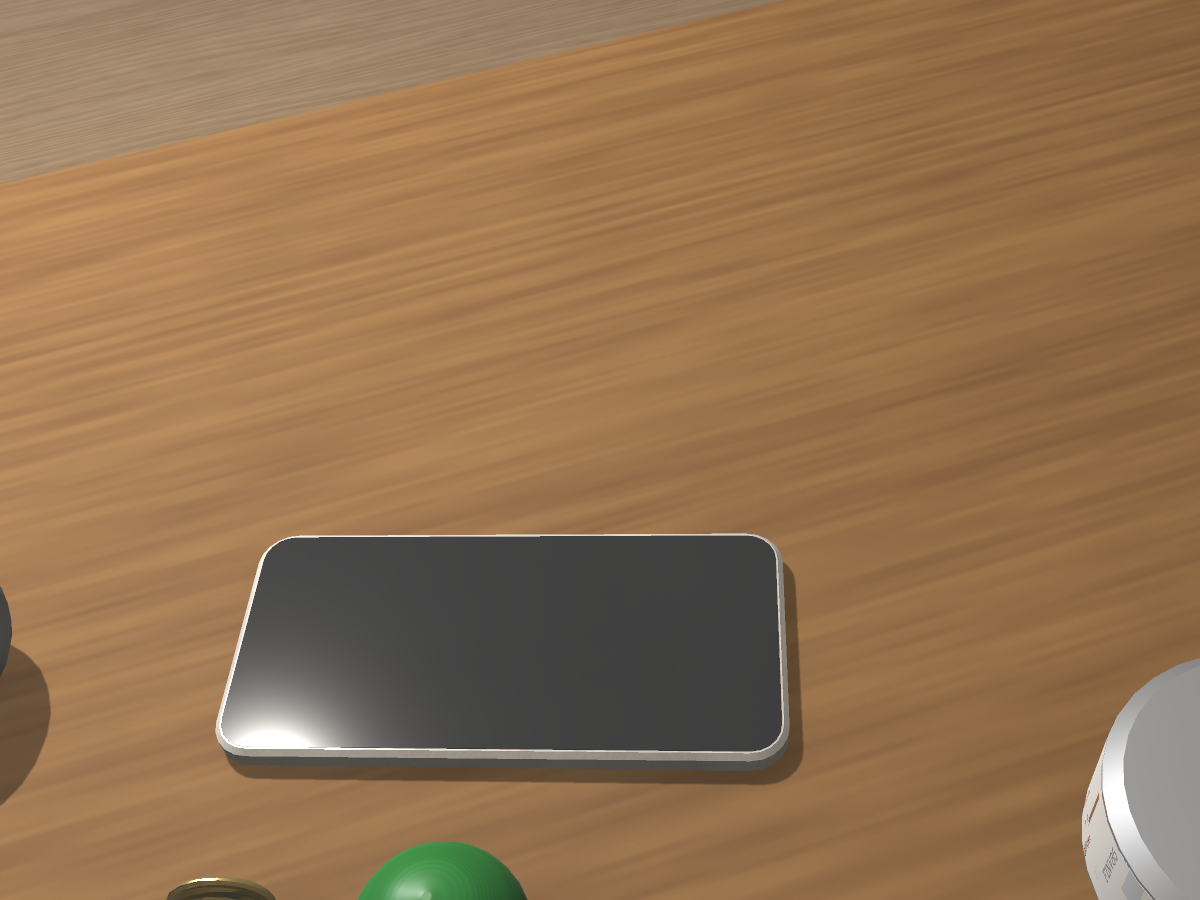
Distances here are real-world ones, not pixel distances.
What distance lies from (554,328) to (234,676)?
169mm

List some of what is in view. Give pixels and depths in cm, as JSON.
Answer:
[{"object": "phone", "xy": [512, 653], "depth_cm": 39.4}]

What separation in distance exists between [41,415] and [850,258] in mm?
290

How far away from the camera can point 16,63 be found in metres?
1.846

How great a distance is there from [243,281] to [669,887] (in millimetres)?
286

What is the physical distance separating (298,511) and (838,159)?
9.89 inches

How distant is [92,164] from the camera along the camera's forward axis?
581 millimetres

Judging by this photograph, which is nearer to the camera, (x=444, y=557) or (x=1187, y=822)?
(x=1187, y=822)

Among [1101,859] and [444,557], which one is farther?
[444,557]

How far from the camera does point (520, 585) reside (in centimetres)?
41.0

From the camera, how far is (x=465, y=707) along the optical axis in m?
0.383

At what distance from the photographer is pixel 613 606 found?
0.402 m

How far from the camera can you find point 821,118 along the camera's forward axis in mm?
565

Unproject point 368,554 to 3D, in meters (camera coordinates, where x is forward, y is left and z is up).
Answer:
(0.422, 0.070, -0.031)

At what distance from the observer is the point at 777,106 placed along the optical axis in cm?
57.2

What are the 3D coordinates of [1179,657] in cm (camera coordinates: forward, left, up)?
(38.7, -16.0, -5.7)

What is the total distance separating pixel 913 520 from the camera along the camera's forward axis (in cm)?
42.5

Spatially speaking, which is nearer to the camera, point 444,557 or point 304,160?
point 444,557
